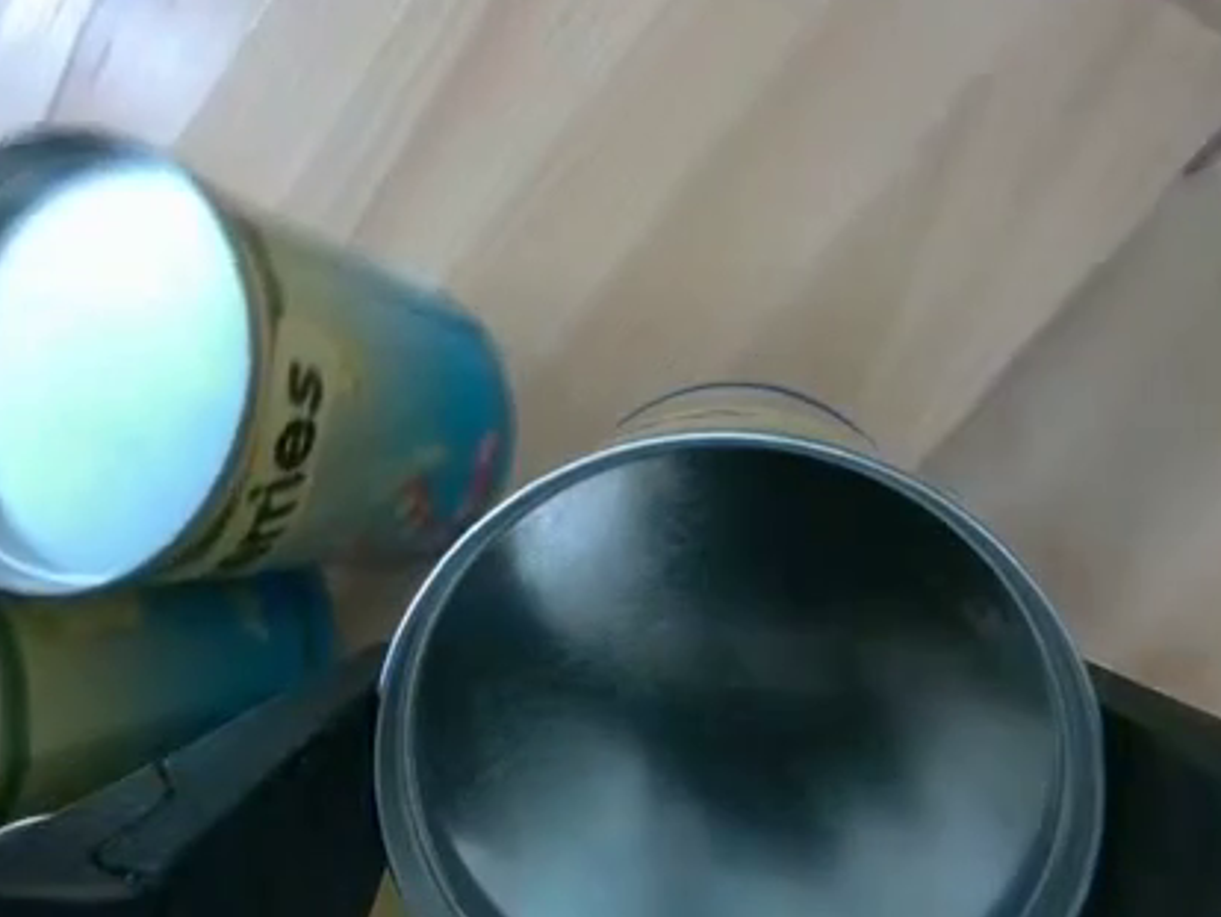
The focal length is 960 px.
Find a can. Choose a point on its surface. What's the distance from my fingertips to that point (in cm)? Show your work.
Where the fingertips would meet: at (713, 686), depth ≈ 11.0 cm
Can: at (735, 729), depth ≈ 9.1 cm
Ahead = object depth - fingertip depth = 9.1 - 11.0 = -1.9 cm
Right of the fingertips ≈ 0.0 cm
Down from the fingertips ≈ 0.1 cm
Straight-line distance = sqrt(ahead^2 + right^2 + down^2) = sqrt((-1.9)^2 + 0.0^2 + 0.1^2) = 1.9 cm
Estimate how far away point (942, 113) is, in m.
0.200
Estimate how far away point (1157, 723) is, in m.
0.082
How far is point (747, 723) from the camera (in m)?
0.091
